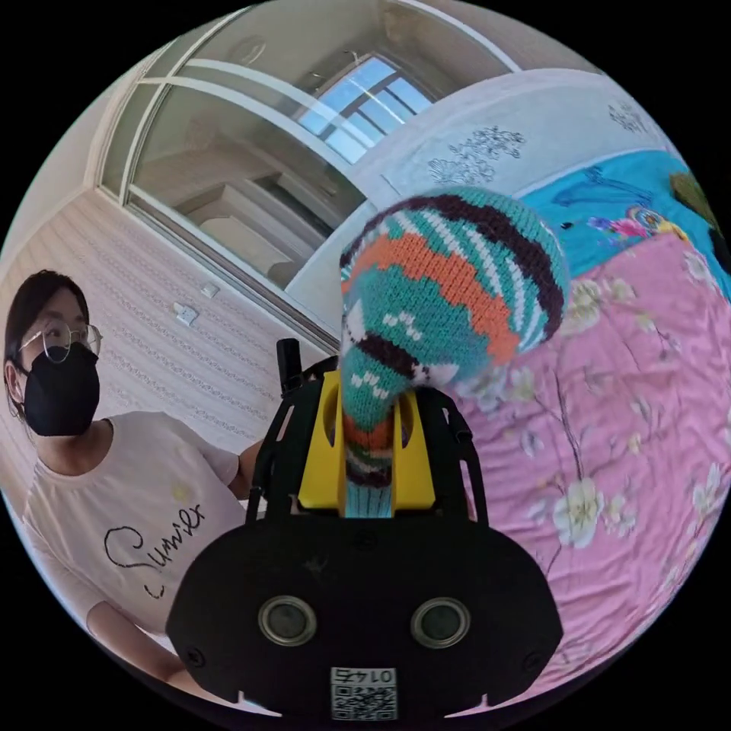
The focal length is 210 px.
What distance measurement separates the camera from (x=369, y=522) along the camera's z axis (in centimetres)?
4.9

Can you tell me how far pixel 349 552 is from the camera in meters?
0.041
